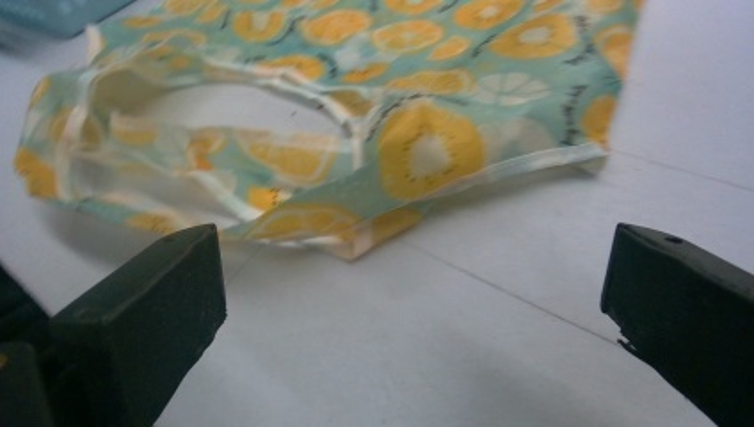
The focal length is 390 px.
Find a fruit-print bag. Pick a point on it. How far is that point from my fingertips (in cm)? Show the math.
Where the fingertips would meet: pixel (406, 242), depth ≈ 11.2 cm
Fruit-print bag: pixel (466, 88), depth ≈ 19.5 cm
Ahead = object depth - fingertip depth = 19.5 - 11.2 = 8.3 cm
Right of the fingertips ≈ 3.7 cm
Down from the fingertips ≈ -7.2 cm
Total distance = √(ahead² + right² + down²) = √(8.3² + 3.7² + (-7.2)²) = 11.6 cm
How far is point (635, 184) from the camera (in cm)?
16.8
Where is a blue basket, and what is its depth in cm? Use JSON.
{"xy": [66, 20], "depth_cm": 32.9}
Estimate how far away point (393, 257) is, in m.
0.165
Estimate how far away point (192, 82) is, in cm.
26.5
